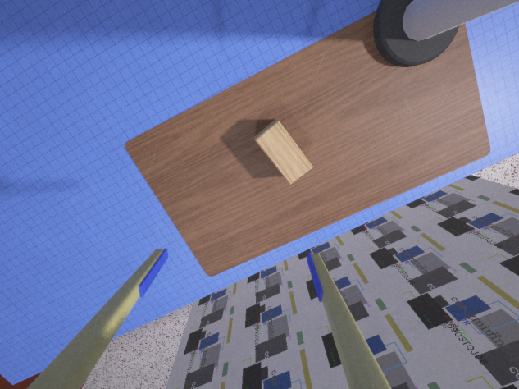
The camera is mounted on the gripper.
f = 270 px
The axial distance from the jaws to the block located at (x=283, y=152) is 17.9 cm.
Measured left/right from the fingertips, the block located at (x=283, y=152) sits 3.7 cm right.
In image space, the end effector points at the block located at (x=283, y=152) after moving up.
